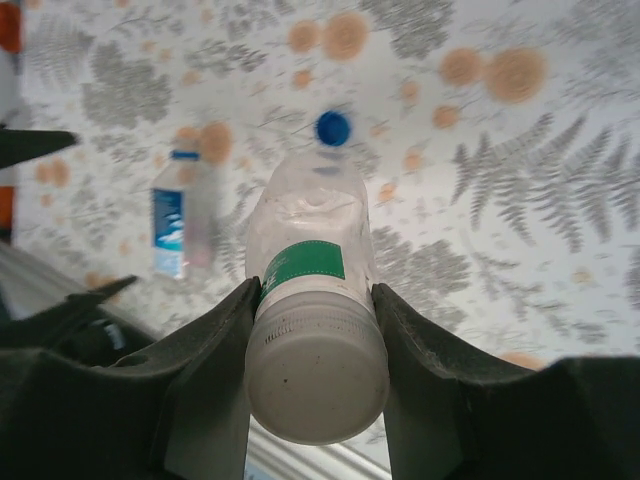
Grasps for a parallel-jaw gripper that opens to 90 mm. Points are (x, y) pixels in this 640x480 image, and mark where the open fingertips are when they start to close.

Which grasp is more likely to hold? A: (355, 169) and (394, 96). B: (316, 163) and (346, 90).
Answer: B

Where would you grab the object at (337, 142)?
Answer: [[328, 158], [343, 101]]

